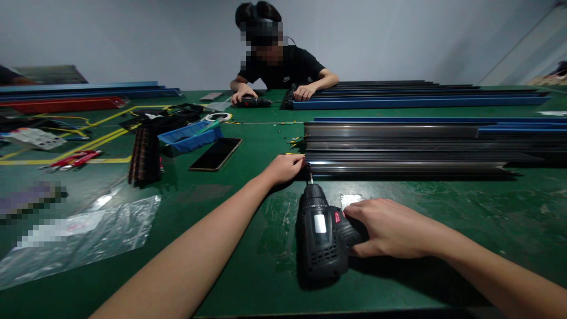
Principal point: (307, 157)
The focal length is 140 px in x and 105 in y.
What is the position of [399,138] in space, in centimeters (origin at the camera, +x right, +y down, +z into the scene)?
(27.0, -7.4, 41.9)

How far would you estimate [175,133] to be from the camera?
1.447 feet

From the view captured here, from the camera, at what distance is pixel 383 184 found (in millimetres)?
327

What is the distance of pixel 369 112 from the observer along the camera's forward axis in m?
0.658

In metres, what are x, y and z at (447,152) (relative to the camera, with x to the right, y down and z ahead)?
(0.347, -0.015, 0.355)

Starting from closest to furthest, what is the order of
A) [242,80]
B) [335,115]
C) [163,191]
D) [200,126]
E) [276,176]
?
[276,176] < [163,191] < [200,126] < [335,115] < [242,80]

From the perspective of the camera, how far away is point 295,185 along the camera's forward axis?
326 mm

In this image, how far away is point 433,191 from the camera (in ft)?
1.015

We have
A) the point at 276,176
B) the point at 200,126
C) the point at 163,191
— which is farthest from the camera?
the point at 200,126

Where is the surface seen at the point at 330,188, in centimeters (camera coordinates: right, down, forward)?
(5.1, 9.2, 31.9)

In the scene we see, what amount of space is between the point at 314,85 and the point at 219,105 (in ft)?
1.635

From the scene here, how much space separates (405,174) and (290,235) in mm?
309

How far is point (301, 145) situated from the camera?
1.443 feet

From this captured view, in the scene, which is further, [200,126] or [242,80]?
[242,80]

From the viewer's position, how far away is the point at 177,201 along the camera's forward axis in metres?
0.294

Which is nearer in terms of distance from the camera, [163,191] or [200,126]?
[163,191]

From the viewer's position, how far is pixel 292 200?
0.961ft

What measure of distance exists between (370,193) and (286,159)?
20.7cm

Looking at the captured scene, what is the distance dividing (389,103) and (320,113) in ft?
1.023

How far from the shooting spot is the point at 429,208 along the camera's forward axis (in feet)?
0.908

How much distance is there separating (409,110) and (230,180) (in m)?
0.811

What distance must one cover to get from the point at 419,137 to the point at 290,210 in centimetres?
44.5

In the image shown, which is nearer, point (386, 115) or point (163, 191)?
point (163, 191)
